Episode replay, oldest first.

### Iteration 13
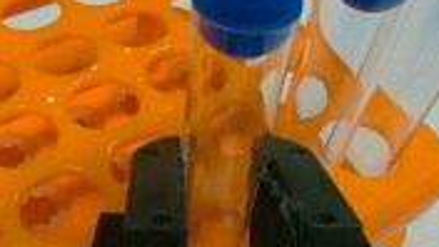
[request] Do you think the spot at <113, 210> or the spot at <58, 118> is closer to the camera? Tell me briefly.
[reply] It looks like the spot at <113, 210> is nearer.
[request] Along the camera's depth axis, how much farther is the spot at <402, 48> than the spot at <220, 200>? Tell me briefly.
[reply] Looks like 1.0 inches.
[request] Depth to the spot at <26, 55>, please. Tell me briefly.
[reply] It's about 5.7 inches away.

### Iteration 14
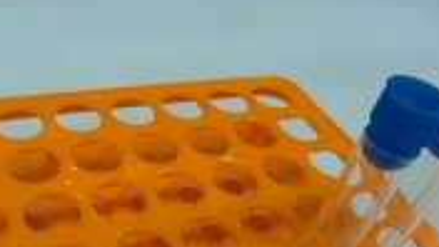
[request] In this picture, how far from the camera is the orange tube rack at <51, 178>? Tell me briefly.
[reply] It's 7.2 inches away.
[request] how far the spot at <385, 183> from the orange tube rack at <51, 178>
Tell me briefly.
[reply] Somewhere around 4.2 inches.
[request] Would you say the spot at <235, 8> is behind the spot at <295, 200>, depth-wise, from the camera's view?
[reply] yes

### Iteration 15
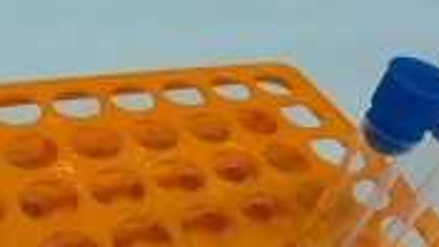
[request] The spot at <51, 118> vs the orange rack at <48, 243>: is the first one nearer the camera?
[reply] no
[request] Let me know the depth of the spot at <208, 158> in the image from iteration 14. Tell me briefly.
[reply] I'd say 8.0 inches.
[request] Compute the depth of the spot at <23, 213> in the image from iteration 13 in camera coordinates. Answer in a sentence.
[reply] The spot at <23, 213> in the image from iteration 13 sits about 4.4 inches away.

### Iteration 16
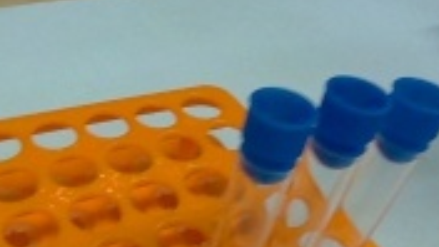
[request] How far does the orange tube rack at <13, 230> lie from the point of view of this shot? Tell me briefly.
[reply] It's roughly 6.8 inches from the lens.
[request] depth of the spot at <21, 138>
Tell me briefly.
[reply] Around 8.1 inches.
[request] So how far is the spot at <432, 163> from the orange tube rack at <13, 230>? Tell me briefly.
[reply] Around 9.7 inches, point to point.
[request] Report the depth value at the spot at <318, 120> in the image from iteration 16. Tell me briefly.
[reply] Maybe 5.4 inches.
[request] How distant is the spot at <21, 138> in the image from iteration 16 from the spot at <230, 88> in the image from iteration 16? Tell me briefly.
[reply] My estimate is 6.7 inches.

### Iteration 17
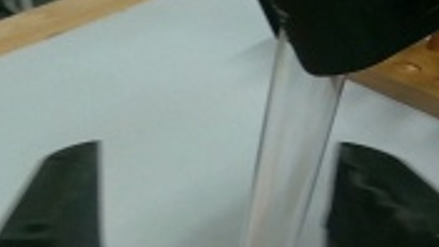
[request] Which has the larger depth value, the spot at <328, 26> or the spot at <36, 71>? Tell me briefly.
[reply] The spot at <36, 71> is further.
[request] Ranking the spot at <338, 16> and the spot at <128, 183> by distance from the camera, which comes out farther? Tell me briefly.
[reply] the spot at <128, 183>
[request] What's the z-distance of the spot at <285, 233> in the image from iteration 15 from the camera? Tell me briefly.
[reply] Close to 6.9 inches.
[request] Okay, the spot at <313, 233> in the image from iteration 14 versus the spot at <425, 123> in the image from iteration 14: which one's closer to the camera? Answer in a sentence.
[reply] The spot at <425, 123> in the image from iteration 14 is nearer the lens.
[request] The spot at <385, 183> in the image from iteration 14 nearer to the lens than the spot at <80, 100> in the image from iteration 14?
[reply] yes
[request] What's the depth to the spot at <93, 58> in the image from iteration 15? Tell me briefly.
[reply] The depth is 12.3 inches.
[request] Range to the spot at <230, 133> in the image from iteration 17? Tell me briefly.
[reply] Looks like 13.6 inches.
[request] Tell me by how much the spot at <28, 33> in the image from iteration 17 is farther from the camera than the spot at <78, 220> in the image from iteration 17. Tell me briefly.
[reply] Depth difference is 15.8 inches.
